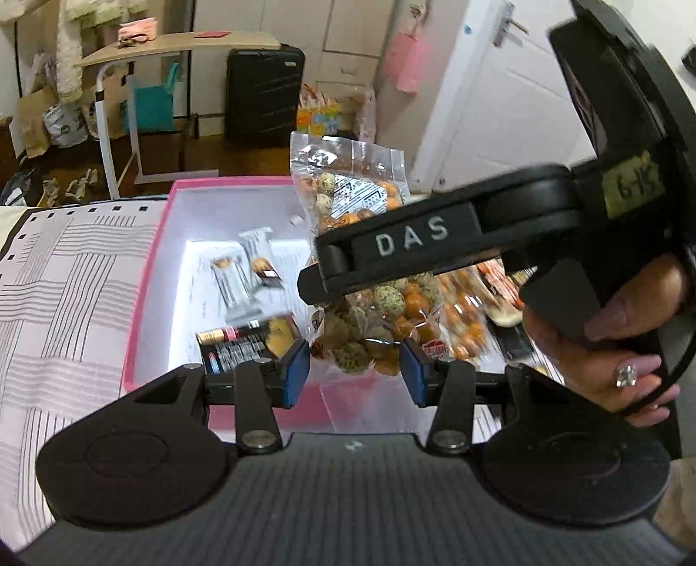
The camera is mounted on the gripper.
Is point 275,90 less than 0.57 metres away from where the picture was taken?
No
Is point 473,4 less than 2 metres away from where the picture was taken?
Yes
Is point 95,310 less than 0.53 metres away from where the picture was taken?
Yes
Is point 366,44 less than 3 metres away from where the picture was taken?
Yes
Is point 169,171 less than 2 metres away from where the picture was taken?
Yes
